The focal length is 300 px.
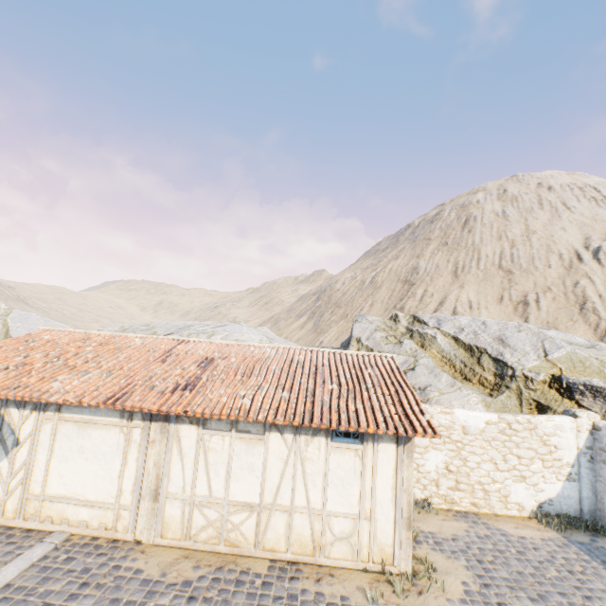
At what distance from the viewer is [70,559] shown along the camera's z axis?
6.09 meters

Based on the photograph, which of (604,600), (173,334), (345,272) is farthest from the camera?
(345,272)

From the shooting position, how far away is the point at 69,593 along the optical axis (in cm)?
531

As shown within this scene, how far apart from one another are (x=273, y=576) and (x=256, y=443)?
2461mm

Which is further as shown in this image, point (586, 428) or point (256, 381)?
point (586, 428)

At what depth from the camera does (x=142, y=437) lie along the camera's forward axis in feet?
23.2

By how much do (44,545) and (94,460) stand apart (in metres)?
1.66

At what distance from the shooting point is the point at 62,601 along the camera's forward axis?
5133 mm

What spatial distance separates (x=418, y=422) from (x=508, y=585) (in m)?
3.90

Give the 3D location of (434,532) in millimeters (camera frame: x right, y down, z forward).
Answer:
(3469, 6074, 8016)

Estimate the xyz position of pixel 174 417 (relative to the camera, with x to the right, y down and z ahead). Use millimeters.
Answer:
(-2992, 2661, 7066)

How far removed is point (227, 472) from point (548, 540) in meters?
8.72

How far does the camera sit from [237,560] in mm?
6438

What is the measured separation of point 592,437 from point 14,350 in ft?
57.3

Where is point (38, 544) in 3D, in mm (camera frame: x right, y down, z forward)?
(-5534, 5059, 6336)

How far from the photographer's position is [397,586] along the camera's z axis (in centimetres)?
600

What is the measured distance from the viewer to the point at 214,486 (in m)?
6.84

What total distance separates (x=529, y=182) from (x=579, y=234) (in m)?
26.3

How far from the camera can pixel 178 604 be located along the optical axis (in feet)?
17.3

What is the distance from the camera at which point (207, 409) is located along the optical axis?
6.27 meters

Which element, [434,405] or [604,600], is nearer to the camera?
[604,600]

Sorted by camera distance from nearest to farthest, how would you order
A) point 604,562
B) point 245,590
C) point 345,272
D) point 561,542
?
point 245,590 → point 604,562 → point 561,542 → point 345,272

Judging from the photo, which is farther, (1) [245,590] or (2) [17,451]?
(2) [17,451]
